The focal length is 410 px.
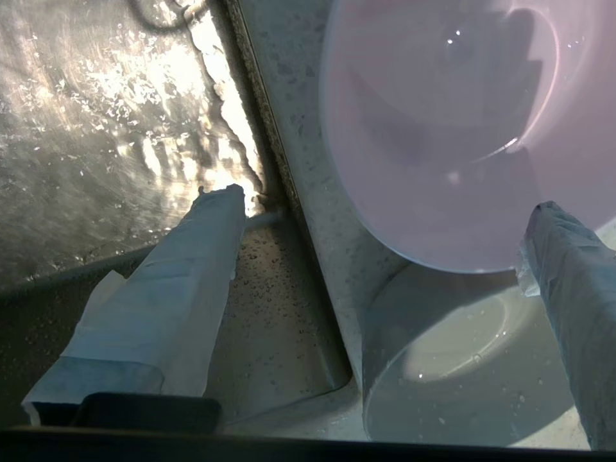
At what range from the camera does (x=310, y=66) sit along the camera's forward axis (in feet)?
0.447

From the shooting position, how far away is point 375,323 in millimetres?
190

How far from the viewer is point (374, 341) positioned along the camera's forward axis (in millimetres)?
184

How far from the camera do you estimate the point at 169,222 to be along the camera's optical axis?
0.402 meters

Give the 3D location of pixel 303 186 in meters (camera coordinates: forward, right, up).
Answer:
(0.161, -0.001, 0.017)

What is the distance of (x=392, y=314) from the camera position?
182 mm

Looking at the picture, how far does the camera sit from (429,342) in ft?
0.746

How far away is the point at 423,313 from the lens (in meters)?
0.166

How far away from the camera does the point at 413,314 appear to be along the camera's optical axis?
0.558 feet

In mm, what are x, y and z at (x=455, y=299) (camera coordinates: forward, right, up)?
(160, 59, -27)

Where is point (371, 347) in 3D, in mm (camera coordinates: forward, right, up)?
(185, 29, -53)

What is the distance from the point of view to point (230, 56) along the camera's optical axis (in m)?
0.339
